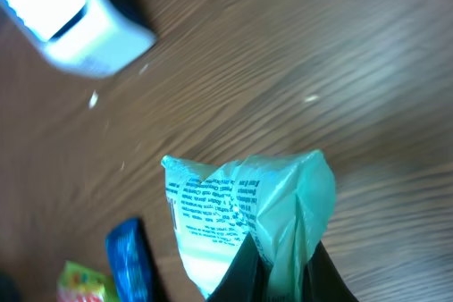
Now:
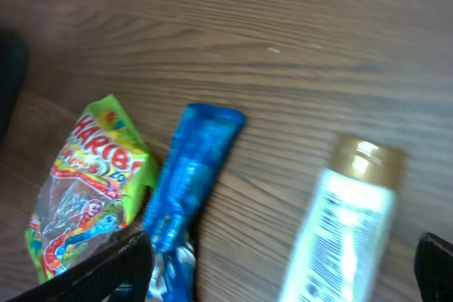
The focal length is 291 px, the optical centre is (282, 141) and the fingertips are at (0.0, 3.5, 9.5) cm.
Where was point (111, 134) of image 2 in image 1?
[80, 289]
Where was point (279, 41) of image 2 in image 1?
[120, 160]
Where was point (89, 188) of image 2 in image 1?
out of view
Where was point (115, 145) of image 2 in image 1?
[84, 295]
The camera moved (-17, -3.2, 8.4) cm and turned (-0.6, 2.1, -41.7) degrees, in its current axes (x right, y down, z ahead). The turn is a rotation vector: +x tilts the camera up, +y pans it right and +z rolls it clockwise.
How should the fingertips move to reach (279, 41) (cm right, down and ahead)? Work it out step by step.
Match in image 1: (120, 160)
Lens distortion: small
With the camera's turn undone = (120, 160) rotated by (0.6, -2.1, 41.7) degrees = (137, 39)
Parallax in x = 137 - 279 = -142 px
Pixels from centre = 137 - 282 = -145 px
Depth = (focal length * move right - pixels from centre * move ahead) / parallax = (291 * (-17) - (-145) * 8.4) / (-142) = (-4947 - (-1218)) / (-142) = -3729 / (-142) = 26.3 cm
Right of the camera = (x - centre x) * depth / focal length = (279 - 282) * 26.3 / 291 = -0.3 cm
Down from the camera = (y - centre y) * depth / focal length = (41 - 141) * 26.3 / 291 = -9.0 cm
Offset = (right, down, depth) - fingertips = (-0.3, -9.0, 26.3) - (0.0, 3.5, 9.5) = (-0.3, -12.5, 16.8) cm
Is that point where the fingertips would close? no
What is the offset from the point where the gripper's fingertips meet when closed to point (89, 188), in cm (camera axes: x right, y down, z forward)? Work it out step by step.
Match in image 1: out of view, so can't triangulate
Depth by eye: about 27.5 cm
Right of the camera: about -18.4 cm
Down from the camera: about 4.5 cm
Offset = (right, down, depth) - fingertips = (-18.4, 4.5, 27.5) - (0.0, 3.5, 9.5) = (-18.4, 1.0, 18.0) cm
Is that point where the fingertips would close? no
